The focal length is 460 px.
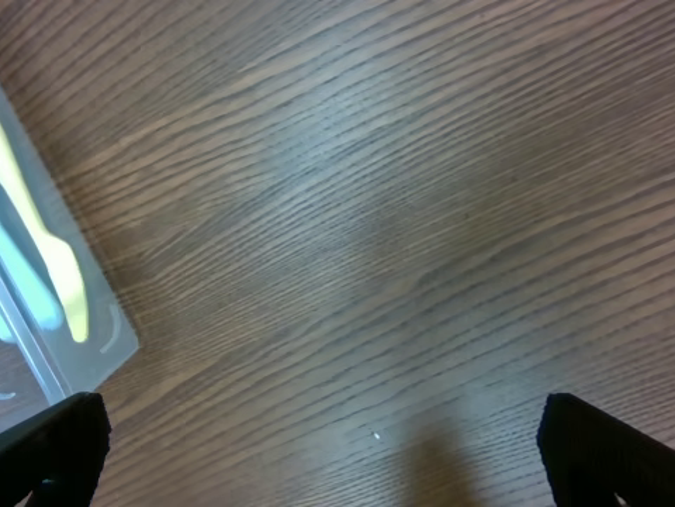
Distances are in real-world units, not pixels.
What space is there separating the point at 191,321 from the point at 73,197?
0.120 m

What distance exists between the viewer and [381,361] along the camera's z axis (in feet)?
1.003

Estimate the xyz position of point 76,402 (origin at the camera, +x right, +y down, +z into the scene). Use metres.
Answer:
(-0.049, 0.028, 0.084)

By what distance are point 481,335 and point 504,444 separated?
3.02 inches

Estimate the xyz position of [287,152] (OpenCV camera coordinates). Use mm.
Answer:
(-32, -64, 287)

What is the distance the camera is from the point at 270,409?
0.322 metres

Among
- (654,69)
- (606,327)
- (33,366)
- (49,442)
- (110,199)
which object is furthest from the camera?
(33,366)

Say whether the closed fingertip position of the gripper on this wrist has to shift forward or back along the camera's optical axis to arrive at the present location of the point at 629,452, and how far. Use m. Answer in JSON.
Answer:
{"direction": "back", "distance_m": 0.024}

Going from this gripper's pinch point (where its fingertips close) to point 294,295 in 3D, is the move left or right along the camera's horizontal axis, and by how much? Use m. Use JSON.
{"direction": "left", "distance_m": 0.024}

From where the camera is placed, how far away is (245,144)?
290 mm

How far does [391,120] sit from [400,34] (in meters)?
0.049

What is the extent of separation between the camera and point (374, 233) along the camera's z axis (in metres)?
0.290

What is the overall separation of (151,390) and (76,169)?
0.548 feet

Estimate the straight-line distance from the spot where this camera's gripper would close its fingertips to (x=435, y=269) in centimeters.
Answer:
20.8

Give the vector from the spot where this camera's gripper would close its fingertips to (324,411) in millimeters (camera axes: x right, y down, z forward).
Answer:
(-5, 76, 223)

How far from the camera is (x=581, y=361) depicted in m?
0.290

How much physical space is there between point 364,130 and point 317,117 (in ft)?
0.100

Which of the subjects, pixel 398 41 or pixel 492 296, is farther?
pixel 492 296

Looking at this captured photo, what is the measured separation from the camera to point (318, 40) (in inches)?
10.74

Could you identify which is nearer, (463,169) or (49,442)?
(49,442)

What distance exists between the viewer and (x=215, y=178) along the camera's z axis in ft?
0.971

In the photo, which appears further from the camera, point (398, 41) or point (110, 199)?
point (110, 199)

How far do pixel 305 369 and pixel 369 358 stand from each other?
4.4cm

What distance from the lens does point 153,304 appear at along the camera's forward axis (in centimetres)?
31.8

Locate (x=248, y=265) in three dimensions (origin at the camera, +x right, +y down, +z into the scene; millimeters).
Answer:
(-60, 8, 304)

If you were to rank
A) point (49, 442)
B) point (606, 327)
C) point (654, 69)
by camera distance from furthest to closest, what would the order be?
point (606, 327)
point (654, 69)
point (49, 442)

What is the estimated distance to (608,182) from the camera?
26.9cm
